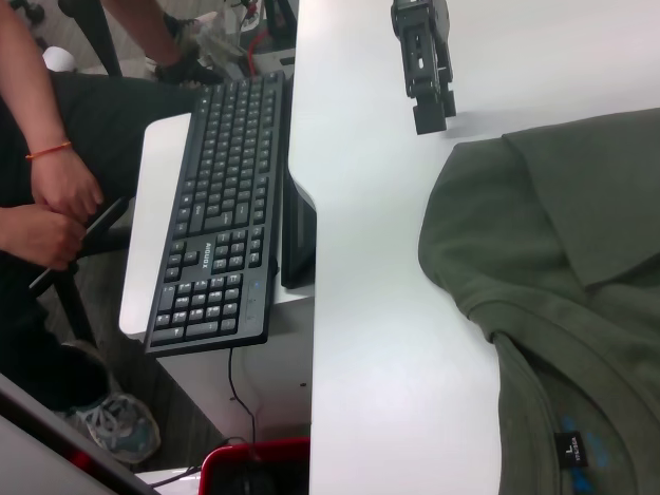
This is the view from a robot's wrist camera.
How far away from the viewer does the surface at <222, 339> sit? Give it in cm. around 62.9 cm
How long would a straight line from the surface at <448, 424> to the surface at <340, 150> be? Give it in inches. around 9.3 in
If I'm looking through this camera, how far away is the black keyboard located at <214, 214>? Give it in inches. around 29.3 in
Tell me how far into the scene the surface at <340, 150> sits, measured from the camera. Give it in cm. around 49.6 cm
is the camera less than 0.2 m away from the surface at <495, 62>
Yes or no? no
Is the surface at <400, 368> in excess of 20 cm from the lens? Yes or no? yes
